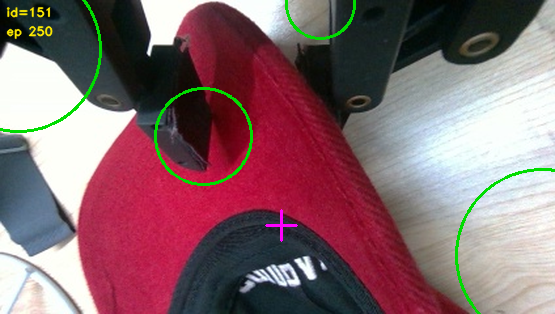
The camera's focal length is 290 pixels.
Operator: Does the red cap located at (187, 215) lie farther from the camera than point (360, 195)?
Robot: yep
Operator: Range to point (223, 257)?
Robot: ~14.8 cm
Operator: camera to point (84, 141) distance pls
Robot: ~16.4 cm
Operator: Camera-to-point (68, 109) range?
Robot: ~16.1 cm
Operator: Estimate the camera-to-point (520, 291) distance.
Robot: ~12.4 cm
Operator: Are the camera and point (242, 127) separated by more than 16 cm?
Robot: nope
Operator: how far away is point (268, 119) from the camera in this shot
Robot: ~9.5 cm
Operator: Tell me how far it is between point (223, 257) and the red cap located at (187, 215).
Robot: ~2.9 cm
